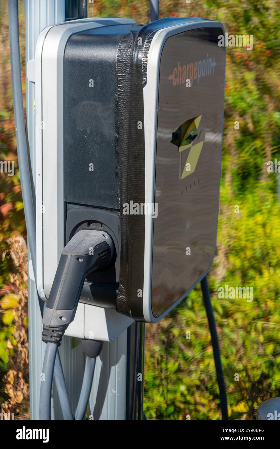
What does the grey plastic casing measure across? Just about 0.9 feet.
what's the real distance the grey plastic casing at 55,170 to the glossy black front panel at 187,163 Approximately 0.8 feet.
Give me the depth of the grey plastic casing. The camera is 4.2 feet from the grey plastic casing.
